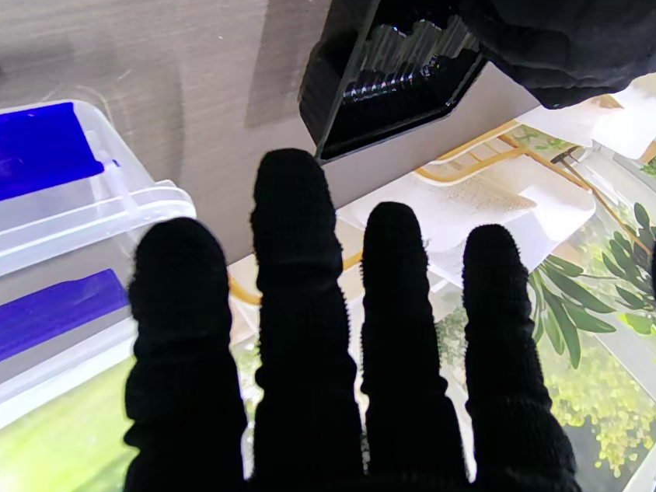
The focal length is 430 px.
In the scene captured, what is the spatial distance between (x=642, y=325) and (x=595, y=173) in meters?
0.239

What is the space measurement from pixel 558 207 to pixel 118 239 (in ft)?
1.644

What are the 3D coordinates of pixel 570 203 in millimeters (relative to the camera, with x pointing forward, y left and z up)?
(535, -327, 58)

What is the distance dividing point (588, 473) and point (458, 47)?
15.51 inches

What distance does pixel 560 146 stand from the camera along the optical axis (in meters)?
0.596

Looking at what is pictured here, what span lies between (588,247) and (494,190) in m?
0.140

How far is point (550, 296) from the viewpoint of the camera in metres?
0.460

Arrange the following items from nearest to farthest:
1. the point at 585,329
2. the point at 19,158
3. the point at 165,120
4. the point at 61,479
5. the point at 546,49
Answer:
the point at 19,158 → the point at 546,49 → the point at 165,120 → the point at 61,479 → the point at 585,329

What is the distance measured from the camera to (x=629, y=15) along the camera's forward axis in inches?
6.10

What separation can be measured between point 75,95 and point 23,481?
13.49 inches

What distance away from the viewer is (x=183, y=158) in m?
0.263

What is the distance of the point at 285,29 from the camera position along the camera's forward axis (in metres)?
0.220

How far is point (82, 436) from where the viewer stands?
1.273ft

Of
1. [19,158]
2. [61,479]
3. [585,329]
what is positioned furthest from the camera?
[585,329]

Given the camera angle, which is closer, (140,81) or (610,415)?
(140,81)

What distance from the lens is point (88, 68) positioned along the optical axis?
0.178 m

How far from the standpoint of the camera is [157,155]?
0.248 meters

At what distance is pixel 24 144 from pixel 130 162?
1.31 inches

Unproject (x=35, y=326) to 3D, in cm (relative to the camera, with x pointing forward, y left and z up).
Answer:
(25.6, 16.0, -4.4)

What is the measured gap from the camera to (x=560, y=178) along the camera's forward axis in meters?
0.557

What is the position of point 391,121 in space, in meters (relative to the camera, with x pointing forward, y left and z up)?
(0.313, -0.048, 0.093)

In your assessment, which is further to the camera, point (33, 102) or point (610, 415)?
point (610, 415)
